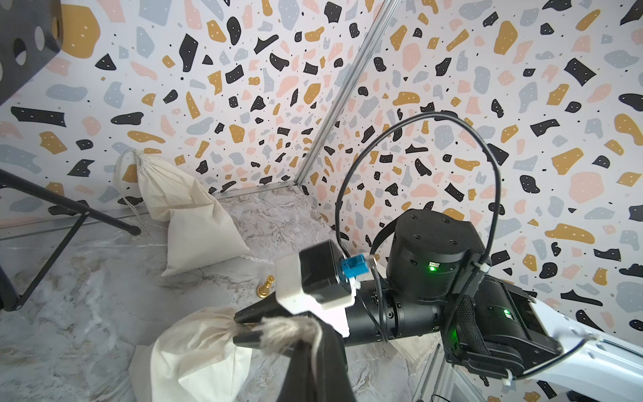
The spot at (174, 217) appears at a camera distance of 46.6 cm.
The range from the camera to the spot at (199, 120) is 50.8 cm.
Of the spot at (180, 252) and the spot at (479, 180), the one nearer the lens is the spot at (180, 252).
